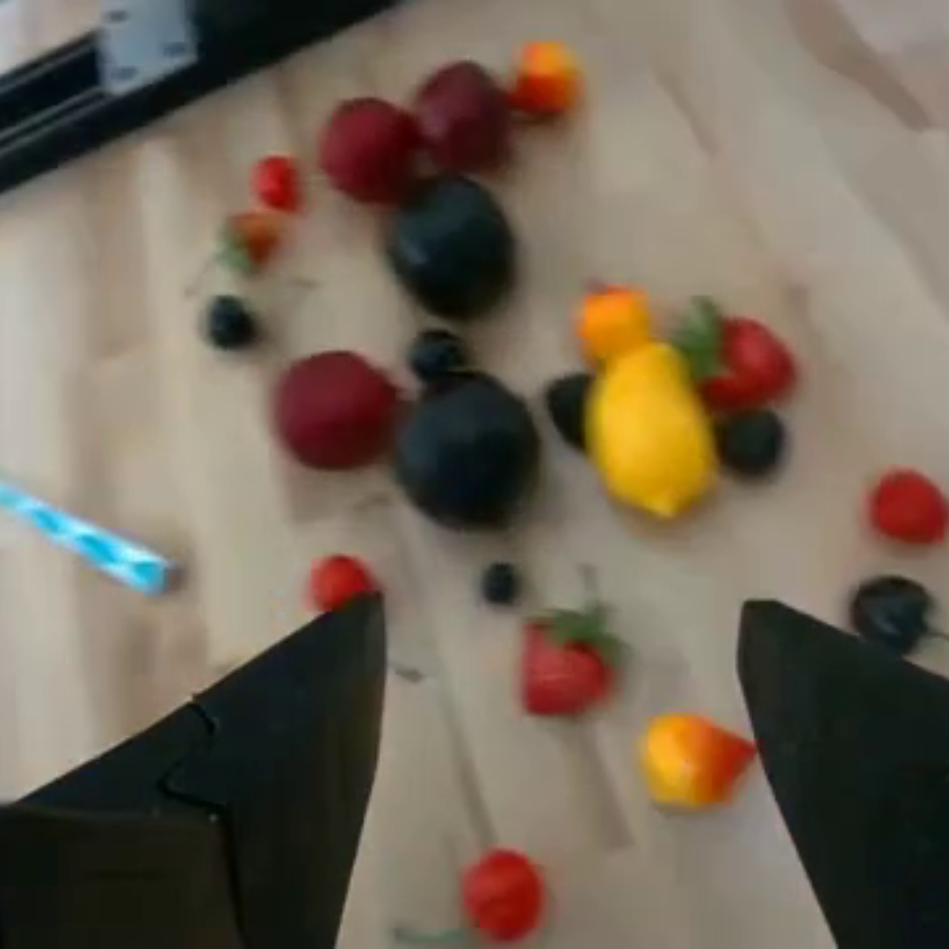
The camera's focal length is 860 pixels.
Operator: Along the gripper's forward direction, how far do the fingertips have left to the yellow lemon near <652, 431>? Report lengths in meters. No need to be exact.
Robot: 0.18 m
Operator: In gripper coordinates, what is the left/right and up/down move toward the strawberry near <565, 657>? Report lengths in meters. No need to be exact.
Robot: right 0.01 m, down 0.09 m
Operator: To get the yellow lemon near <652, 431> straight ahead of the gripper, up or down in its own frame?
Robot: down
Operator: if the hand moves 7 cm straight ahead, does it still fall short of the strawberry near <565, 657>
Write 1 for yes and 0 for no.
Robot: 1
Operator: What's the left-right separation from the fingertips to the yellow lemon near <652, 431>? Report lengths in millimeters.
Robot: right 45 mm
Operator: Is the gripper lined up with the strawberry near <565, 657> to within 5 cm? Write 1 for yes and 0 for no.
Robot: 0
